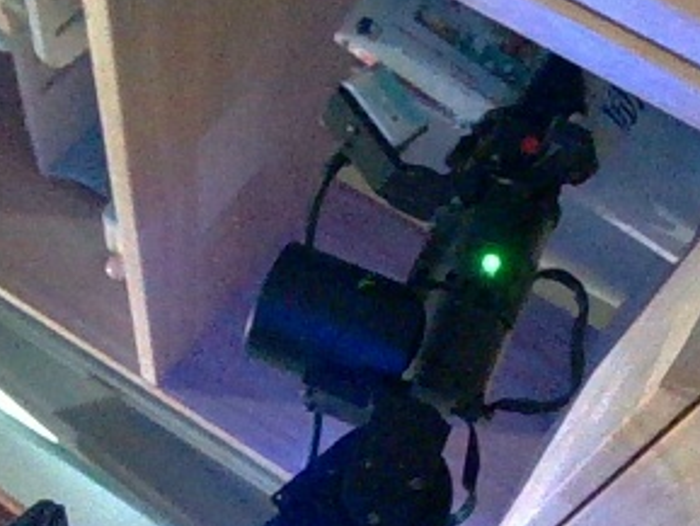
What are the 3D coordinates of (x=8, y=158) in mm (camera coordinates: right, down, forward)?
(-333, -101, 958)

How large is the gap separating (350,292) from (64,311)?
0.49 metres

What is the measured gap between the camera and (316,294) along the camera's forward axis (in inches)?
18.54

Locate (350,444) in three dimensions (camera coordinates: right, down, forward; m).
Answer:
(0.000, 0.084, 0.442)

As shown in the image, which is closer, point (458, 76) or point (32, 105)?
point (458, 76)

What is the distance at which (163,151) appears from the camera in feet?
2.02

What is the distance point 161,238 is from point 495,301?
0.29 meters

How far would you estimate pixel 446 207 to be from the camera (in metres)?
0.53

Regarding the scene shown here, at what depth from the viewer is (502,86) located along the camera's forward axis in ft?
1.75

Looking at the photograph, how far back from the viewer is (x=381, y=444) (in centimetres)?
44.0

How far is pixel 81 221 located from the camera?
92.5 cm

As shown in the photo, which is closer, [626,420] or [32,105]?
[626,420]

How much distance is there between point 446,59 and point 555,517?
0.30m

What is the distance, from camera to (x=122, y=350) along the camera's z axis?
867 mm

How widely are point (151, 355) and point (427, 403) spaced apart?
16.10 inches

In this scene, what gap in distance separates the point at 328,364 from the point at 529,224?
5.24 inches

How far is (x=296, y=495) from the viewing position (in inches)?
17.08

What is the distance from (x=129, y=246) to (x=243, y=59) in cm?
14.9

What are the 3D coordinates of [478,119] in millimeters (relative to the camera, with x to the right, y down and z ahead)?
(71, -78, 533)

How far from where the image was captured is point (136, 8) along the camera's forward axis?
49.9 centimetres
